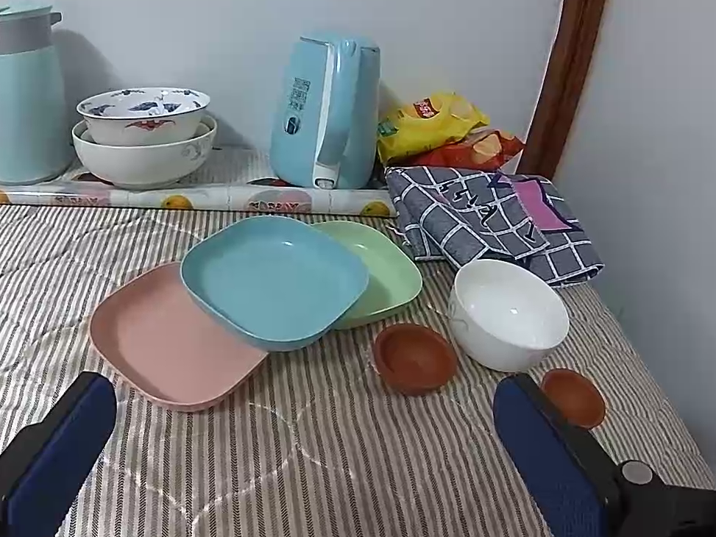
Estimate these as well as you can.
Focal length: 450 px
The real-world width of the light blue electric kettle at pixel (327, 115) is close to 12.8 cm.
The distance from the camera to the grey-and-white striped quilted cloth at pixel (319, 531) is 25.3 cm.
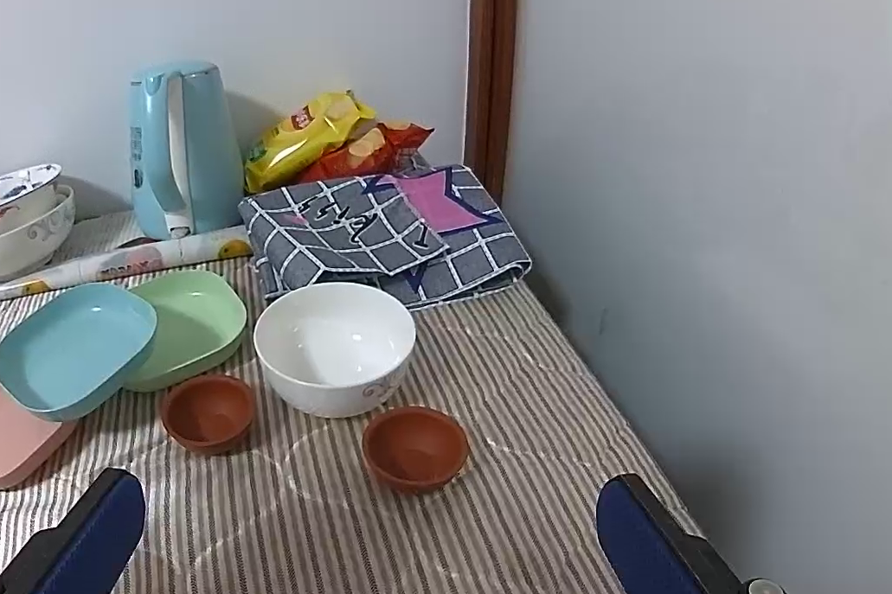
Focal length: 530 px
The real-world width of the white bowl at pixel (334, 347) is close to 11.6 cm.
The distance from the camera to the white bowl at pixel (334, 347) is 43.7 cm.
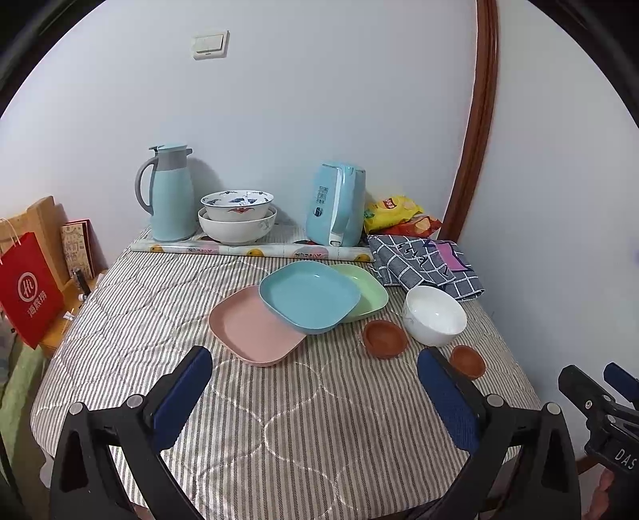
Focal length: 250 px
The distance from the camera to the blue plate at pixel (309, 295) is 39.6 cm.
